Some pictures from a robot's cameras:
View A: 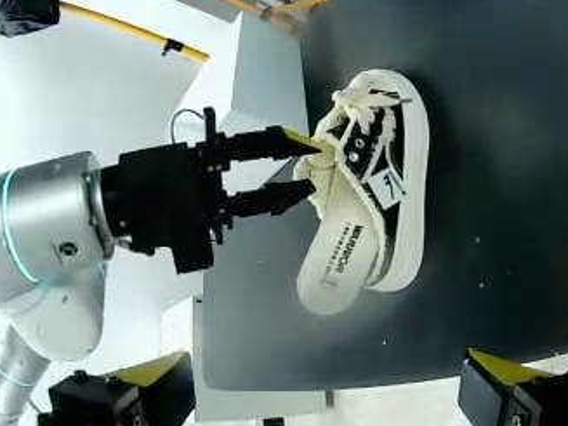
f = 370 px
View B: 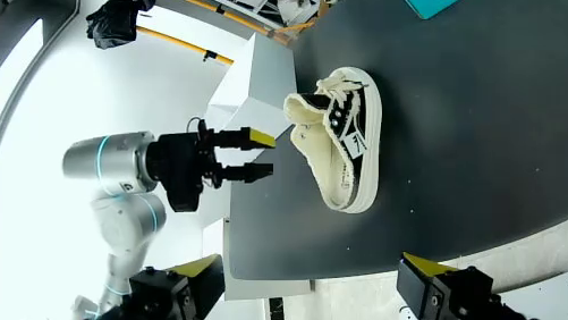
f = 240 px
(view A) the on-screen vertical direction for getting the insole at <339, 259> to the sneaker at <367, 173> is up
